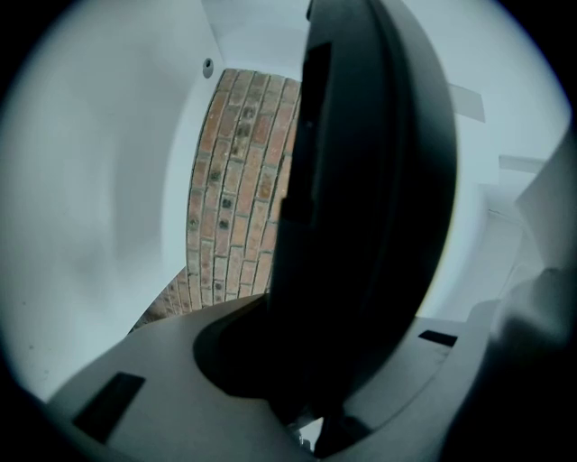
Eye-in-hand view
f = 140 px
What's the depth to the spot at 236,173?
A. 1.119 m
B. 0.249 m
C. 0.528 m
C. 0.528 m
How far off is the spot at 234,238 from whoever took this picture?
A. 0.409 m
B. 0.621 m
B. 0.621 m
Can you estimate how far the spot at 223,194 is from the spot at 234,238?
A. 0.209 m
B. 0.109 m
A. 0.209 m
what is distance of the spot at 177,192 to the camera
A. 0.132 m
B. 0.234 m
C. 0.740 m
D. 0.416 m
D. 0.416 m
how far is the spot at 164,225 from the spot at 236,173 in real life
A. 0.841 m
B. 0.537 m
C. 0.342 m
D. 1.320 m
C. 0.342 m
what depth is the spot at 225,123 at
A. 0.950 m
B. 0.207 m
C. 0.097 m
D. 0.443 m
D. 0.443 m
I'd like the distance from the camera to the spot at 223,194.
A. 0.194 m
B. 0.324 m
C. 0.912 m
D. 0.544 m
D. 0.544 m
Between the spot at 164,225 and the spot at 245,234, which is nearer the lens?
A. the spot at 164,225
B. the spot at 245,234
A. the spot at 164,225
